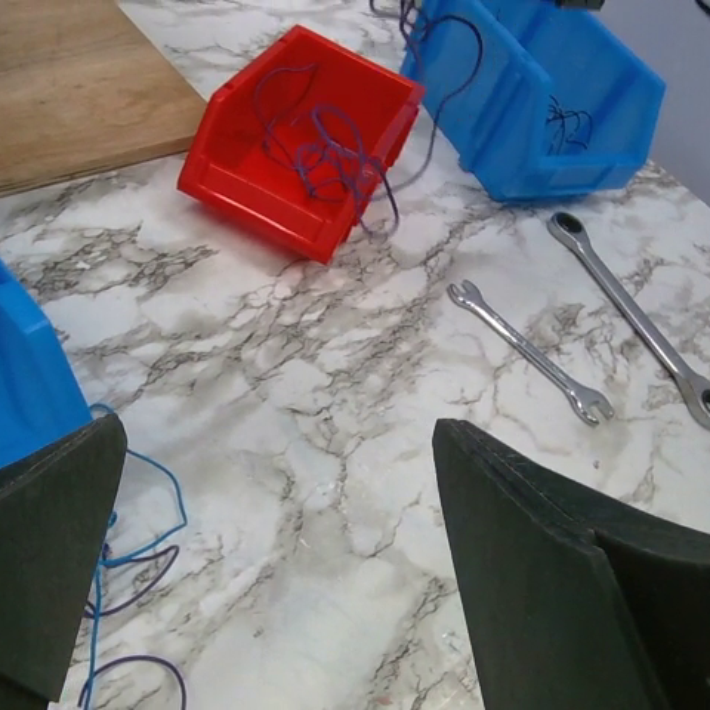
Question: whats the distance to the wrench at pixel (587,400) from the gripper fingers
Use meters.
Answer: 0.344

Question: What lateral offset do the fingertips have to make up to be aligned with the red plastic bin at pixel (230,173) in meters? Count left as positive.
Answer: 0.046

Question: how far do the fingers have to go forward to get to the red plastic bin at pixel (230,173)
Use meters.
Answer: 0.272

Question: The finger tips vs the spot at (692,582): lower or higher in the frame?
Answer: higher

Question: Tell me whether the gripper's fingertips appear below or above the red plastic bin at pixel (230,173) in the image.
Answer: below

